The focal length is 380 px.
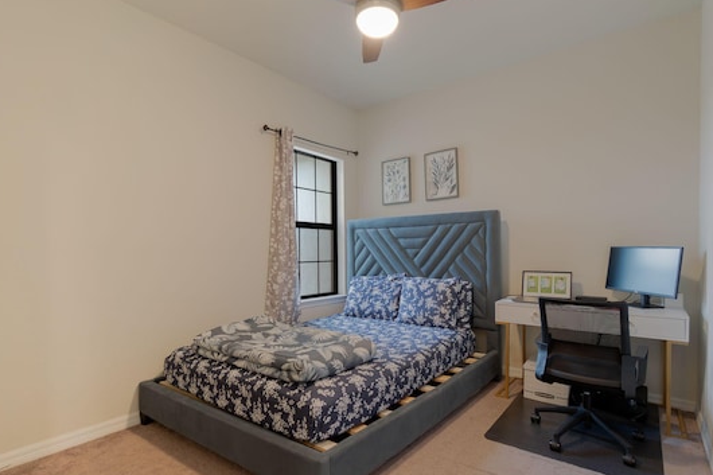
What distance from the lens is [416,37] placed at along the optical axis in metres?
3.05

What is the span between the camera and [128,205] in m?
2.67

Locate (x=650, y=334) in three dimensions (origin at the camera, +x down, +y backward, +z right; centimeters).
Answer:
(62, -231, 189)

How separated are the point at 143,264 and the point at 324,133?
2276mm

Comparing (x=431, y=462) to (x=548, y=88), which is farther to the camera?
(x=548, y=88)

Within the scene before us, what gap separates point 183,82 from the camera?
3016 millimetres

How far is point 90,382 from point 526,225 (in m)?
3.54

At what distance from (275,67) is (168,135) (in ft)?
4.11

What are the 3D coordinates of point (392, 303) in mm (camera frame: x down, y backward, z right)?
(643, -3581, 350)

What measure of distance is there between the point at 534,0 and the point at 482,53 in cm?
69

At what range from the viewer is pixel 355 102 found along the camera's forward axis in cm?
439

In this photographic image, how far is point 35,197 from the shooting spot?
7.50 feet

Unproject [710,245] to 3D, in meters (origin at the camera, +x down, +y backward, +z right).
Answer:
(0.05, -2.11, 2.06)

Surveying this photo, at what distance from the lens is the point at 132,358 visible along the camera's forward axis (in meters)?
2.64

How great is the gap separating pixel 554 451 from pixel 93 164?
3.38 m

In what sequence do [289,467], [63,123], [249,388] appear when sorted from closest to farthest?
[289,467] < [249,388] < [63,123]

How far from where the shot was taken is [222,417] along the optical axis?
202 centimetres

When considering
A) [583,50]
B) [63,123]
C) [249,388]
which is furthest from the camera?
[583,50]

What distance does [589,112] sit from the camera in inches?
121

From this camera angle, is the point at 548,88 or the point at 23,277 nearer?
the point at 23,277

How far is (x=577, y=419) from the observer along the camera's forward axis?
7.35 feet

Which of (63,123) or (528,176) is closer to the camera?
(63,123)

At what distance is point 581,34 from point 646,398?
9.33 ft
